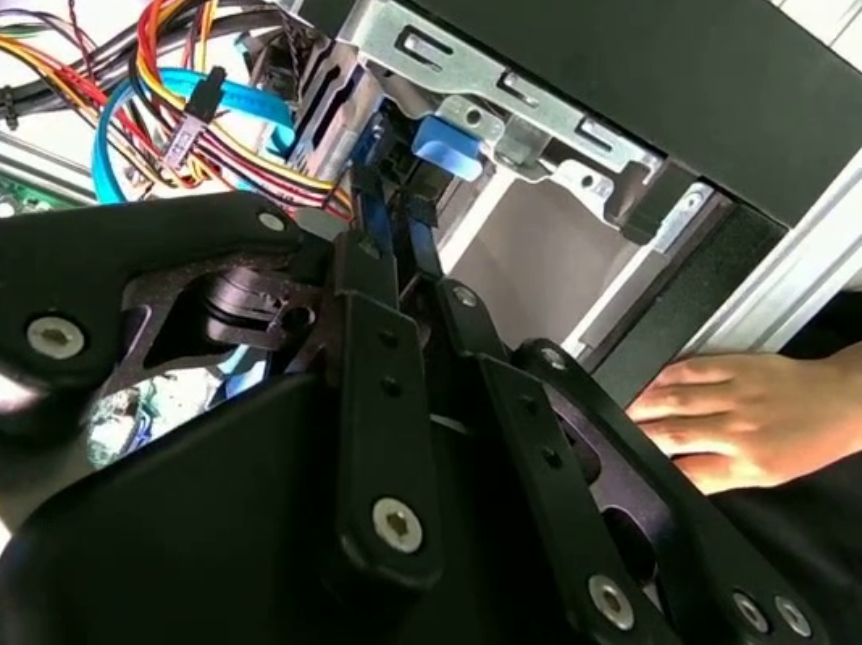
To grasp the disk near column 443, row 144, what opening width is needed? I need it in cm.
~1.0 cm
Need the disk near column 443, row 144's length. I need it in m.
~0.018 m
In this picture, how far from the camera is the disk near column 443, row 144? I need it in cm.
~14.9 cm
